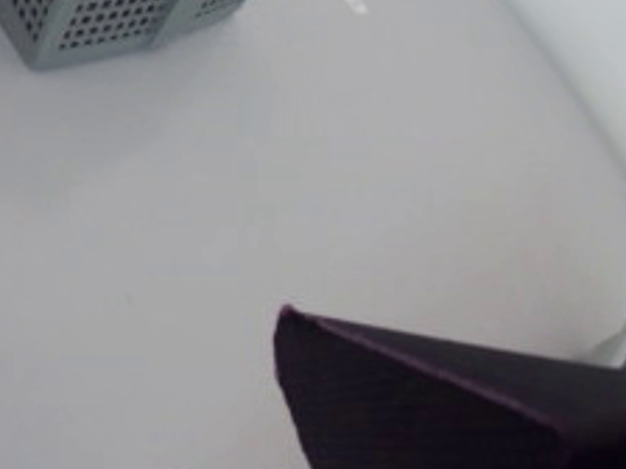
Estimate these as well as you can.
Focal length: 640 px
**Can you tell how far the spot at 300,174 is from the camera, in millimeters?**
roughly 324 millimeters

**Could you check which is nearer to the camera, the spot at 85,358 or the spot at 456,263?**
the spot at 85,358

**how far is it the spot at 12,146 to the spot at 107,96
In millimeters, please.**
roughly 56 millimeters

